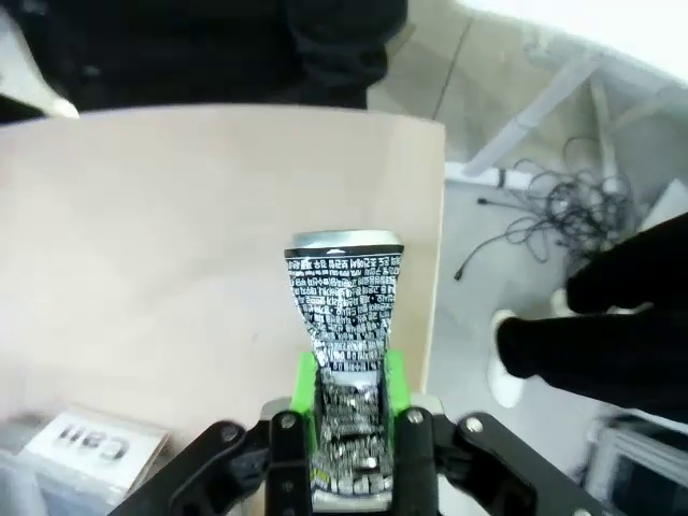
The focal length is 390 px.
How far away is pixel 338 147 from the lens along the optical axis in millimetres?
283

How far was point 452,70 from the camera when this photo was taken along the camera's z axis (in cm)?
121.5

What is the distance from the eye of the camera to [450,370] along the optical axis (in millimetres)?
1143

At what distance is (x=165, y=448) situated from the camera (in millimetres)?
271

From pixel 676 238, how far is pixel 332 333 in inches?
30.29

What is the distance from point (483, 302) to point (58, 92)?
1.174m

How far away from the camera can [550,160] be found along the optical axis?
47.21 inches

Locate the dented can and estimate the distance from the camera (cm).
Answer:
(344, 306), 12.9 cm

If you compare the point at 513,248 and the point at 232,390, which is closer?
the point at 232,390

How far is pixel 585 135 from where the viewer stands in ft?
3.959

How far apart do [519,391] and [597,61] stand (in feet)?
3.199

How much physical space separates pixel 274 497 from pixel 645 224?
1.518m

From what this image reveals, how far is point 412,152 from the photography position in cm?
28.3

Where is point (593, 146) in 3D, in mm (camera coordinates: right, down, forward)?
(952, -453, 1203)

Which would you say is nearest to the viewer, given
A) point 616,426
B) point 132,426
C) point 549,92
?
point 132,426

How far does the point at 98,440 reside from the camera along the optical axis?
0.809 feet

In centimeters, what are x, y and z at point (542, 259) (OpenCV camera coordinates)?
(66.2, -2.1, 117.1)

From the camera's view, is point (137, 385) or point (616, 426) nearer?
point (137, 385)
